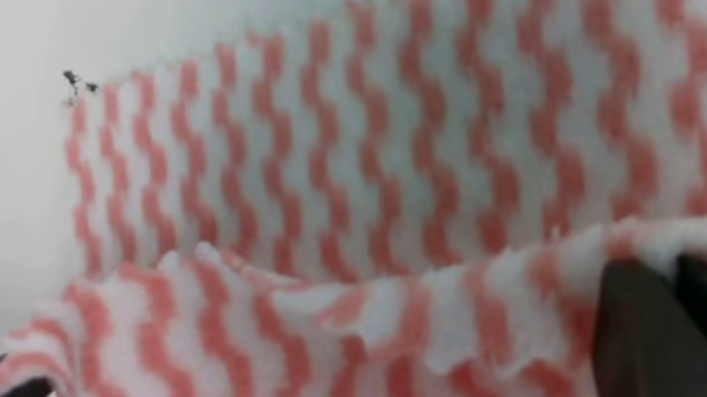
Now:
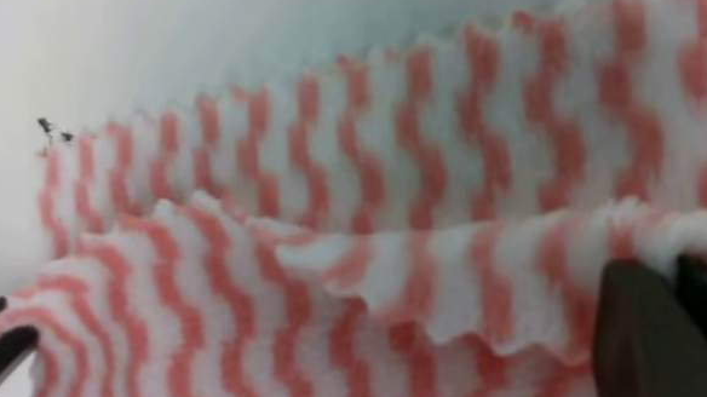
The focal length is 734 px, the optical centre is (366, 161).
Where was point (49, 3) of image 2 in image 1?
out of view
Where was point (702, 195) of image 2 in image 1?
[674, 109]
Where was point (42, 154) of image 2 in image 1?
[69, 103]
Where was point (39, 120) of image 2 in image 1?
[65, 73]
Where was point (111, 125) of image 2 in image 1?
[135, 73]
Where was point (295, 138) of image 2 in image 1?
[307, 78]
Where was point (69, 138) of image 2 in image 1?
[94, 88]
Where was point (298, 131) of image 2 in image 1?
[310, 72]
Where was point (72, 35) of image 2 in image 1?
out of view
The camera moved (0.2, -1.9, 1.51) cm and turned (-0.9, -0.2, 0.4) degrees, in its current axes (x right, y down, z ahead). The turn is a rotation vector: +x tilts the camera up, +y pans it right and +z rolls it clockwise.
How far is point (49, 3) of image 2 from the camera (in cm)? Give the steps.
Same point in image 1: out of view, so can't triangulate
Depth ≈ 21.9 cm
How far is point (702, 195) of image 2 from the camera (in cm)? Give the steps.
Same point in image 1: (674, 109)
Lens distortion: small
Corrected for the turn = (674, 109) rotated by (0.9, 0.2, -0.4) degrees = (677, 95)
Shift in y = 95 − 195 = -100 px
Pixels from centre = 95 − 161 = -66 px
Depth = (focal length × move down − pixels from centre × move ahead) ÷ shift = (734 × (-1.9) − (-66) × 1.51) ÷ (-100) = (-1394.6 − (-99.66)) ÷ (-100) = -1294.94 ÷ (-100) = 12.9 cm
